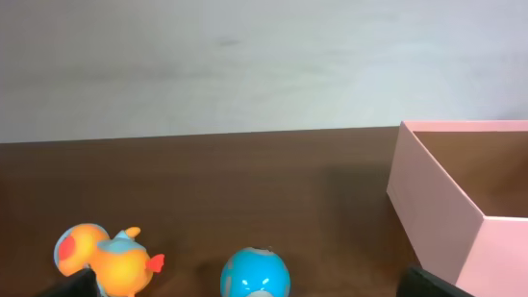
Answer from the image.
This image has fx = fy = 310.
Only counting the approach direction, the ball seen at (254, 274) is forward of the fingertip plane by 114 millimetres.
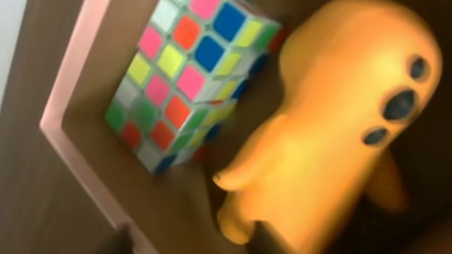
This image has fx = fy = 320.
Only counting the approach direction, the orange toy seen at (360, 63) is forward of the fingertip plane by 53 millimetres.
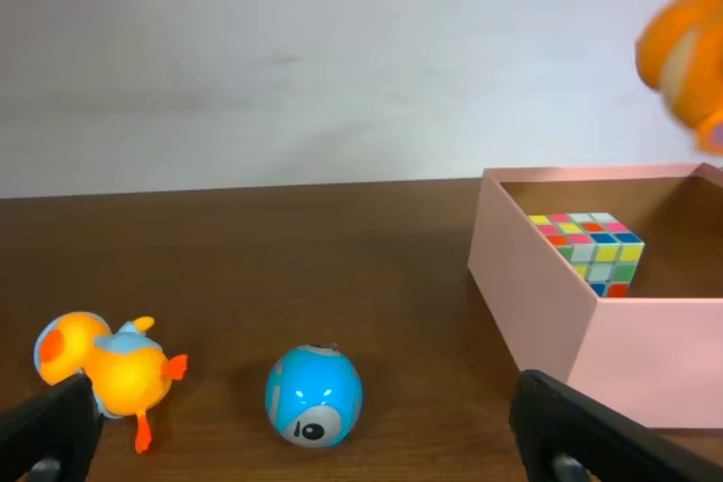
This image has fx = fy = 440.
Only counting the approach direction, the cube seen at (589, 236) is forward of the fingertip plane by 252 millimetres.
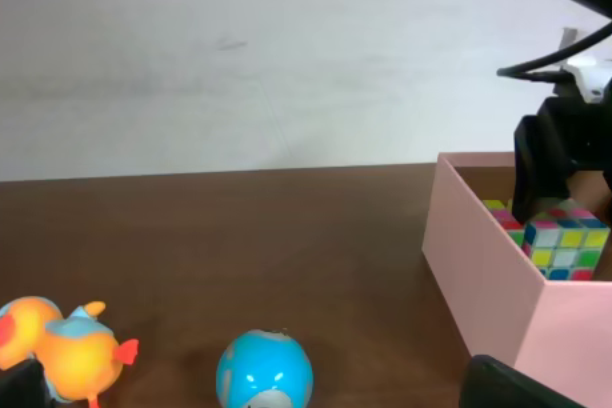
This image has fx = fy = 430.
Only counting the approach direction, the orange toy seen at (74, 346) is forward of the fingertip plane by 141 millimetres.
